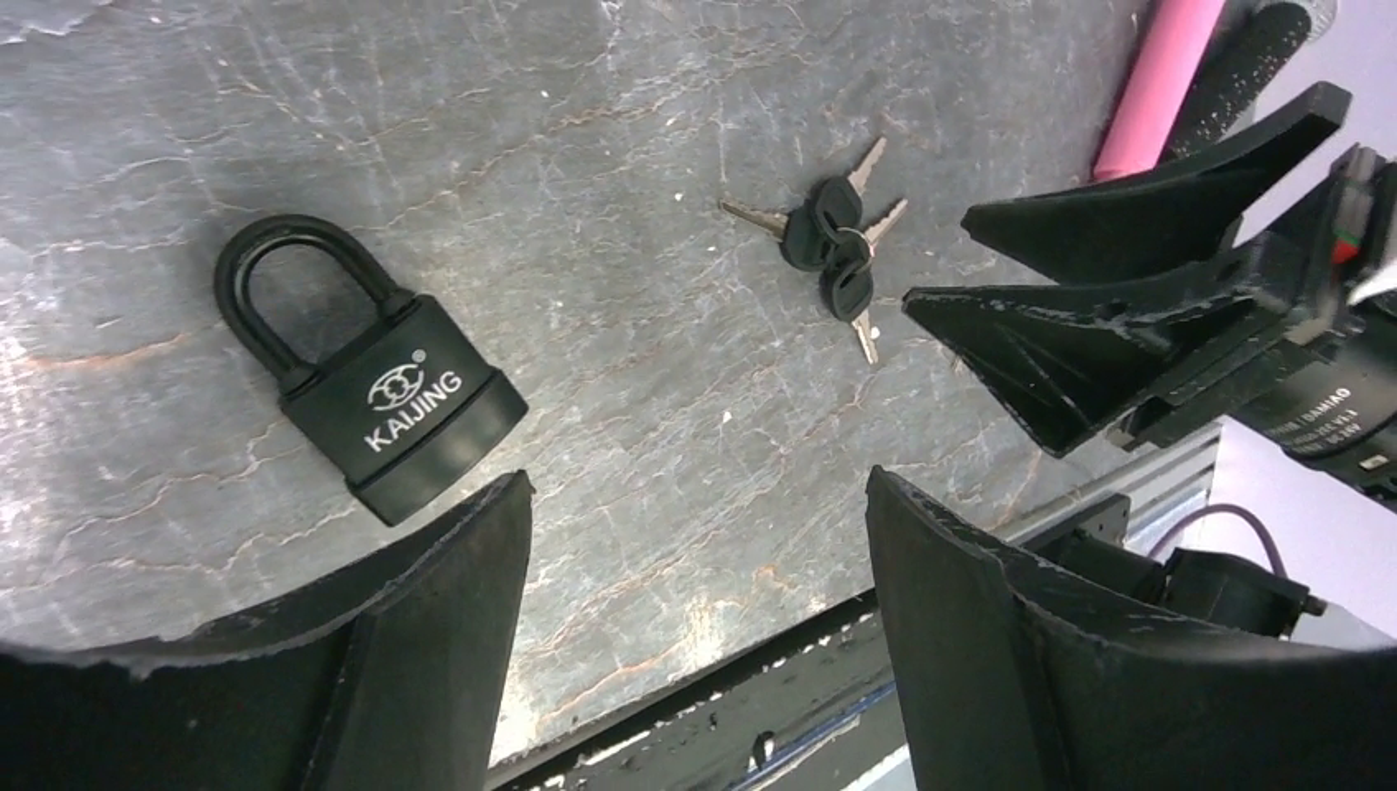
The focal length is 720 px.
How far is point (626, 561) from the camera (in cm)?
30.1
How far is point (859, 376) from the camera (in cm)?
36.4
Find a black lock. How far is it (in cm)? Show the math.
Position in the image: (404, 407)
Opposite edges: (242, 229), (463, 473)
Size in pixels = √((463 − 242)² + (473 − 229)²) = 329 px
Real size ≈ 8.8 cm
Distance from the camera = focal length × real size ÷ size in pixels = 720 × 8.8 ÷ 329 = 19.3 cm
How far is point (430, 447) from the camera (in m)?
0.211
